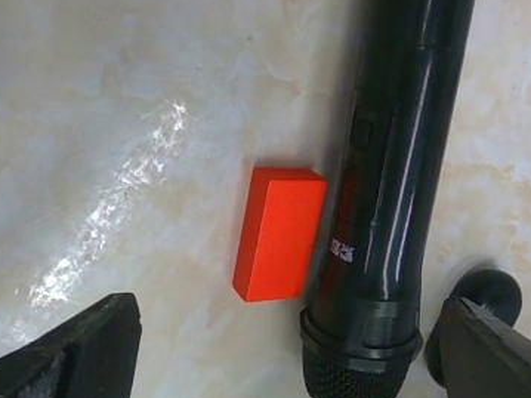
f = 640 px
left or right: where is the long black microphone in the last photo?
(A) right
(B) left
A
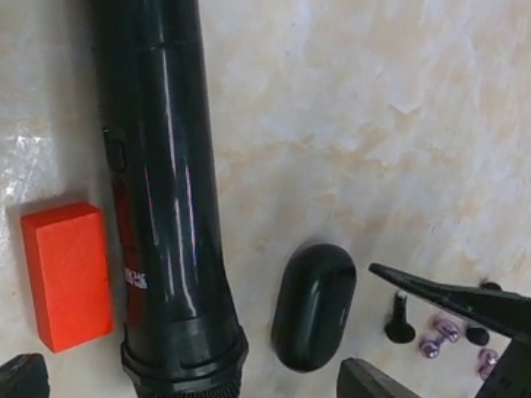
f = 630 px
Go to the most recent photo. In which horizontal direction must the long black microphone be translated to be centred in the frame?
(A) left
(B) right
B
